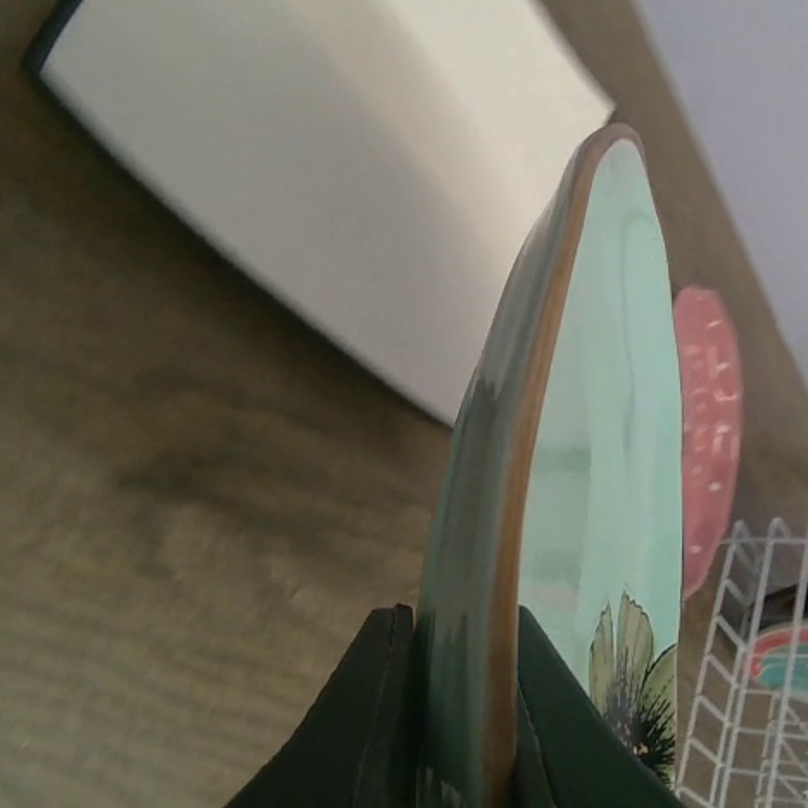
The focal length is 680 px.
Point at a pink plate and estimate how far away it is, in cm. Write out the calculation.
Position in the image: (707, 351)
Endpoints: (705, 290), (714, 556)
Size in the image = √((714 - 705)² + (556 - 290)²) = 266 px
Real size ≈ 18.5 cm
Depth = focal length · real size / size in the image = 680 · 18.5 / 266 = 47.3 cm
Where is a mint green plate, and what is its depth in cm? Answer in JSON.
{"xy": [556, 518], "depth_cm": 15.5}
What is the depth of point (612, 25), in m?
0.432
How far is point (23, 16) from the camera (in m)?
0.177
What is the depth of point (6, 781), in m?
0.173
